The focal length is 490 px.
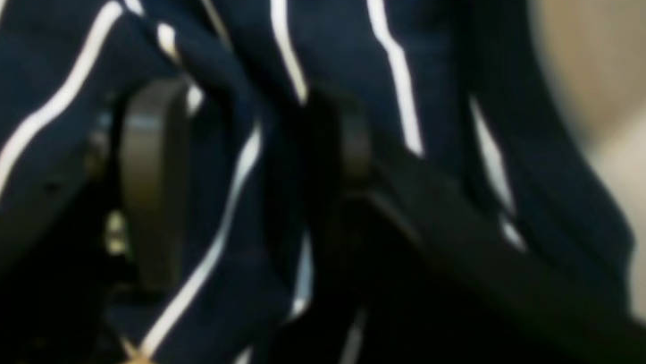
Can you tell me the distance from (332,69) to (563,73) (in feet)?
0.224

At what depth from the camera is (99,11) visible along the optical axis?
0.372ft

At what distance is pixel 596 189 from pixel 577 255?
0.016m

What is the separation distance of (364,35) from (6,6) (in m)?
0.092

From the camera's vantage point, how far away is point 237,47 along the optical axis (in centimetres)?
11.8

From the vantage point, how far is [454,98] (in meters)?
0.120

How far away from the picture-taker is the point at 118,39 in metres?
0.114

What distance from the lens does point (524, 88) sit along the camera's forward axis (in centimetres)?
12.3

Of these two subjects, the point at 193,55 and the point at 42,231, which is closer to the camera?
the point at 42,231

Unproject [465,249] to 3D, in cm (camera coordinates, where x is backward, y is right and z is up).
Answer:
(-7.0, 1.8, -0.9)

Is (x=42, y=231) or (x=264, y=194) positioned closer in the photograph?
(x=42, y=231)

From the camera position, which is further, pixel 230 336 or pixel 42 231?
pixel 230 336

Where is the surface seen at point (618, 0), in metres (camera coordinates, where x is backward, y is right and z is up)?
(-0.142, 0.078, 0.049)

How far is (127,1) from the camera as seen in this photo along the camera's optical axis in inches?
4.62

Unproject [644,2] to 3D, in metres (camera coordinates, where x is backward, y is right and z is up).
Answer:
(-0.142, 0.084, 0.048)

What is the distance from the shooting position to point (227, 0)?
11.5 cm

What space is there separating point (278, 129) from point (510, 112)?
5.4cm

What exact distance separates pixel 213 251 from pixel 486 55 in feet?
0.263

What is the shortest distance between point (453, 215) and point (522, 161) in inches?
2.03

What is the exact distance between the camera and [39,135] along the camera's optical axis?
111 mm

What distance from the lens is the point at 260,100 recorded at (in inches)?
4.68
